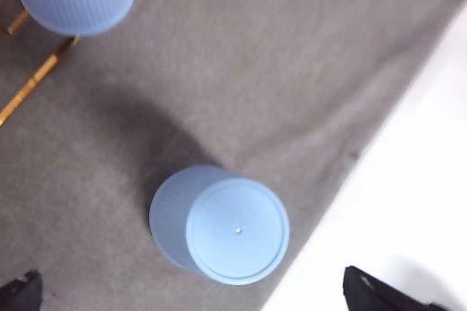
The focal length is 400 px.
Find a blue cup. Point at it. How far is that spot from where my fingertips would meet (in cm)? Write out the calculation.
Where the fingertips would meet: pixel (197, 280), depth: about 12.3 cm
Blue cup: pixel (220, 226), depth: about 21.3 cm
Forward = object depth - fingertip depth = 21.3 - 12.3 = 9.0 cm
Right of the fingertips: about 1.3 cm
Down from the fingertips: about -0.7 cm
Total distance = sqrt(forward^2 + right^2 + down^2) = sqrt(9.0^2 + 1.3^2 + (-0.7)^2) = 9.1 cm
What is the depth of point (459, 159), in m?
0.382
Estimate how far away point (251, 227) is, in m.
0.215
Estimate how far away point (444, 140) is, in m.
0.380
